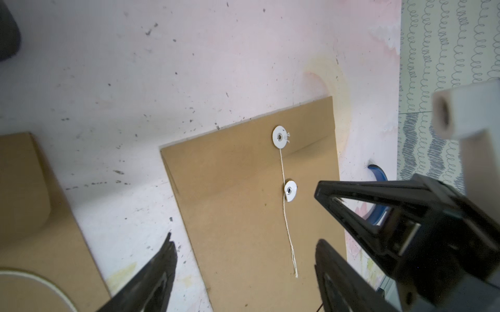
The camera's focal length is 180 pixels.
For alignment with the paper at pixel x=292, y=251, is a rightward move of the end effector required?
Yes.
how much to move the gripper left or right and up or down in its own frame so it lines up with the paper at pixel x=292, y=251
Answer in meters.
0.059 m to the right, 0.120 m down.
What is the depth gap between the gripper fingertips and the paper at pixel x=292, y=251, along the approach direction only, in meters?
0.084 m.
